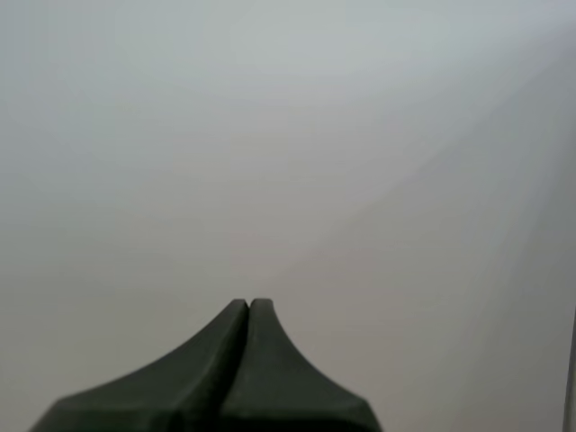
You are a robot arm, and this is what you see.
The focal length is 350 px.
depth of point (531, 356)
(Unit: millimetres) 457 millimetres
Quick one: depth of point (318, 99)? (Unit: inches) 15.3 inches
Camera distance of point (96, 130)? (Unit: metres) 0.382 metres
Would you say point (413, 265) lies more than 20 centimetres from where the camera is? yep
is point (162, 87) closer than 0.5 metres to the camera yep
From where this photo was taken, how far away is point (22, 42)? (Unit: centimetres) 36.5 centimetres
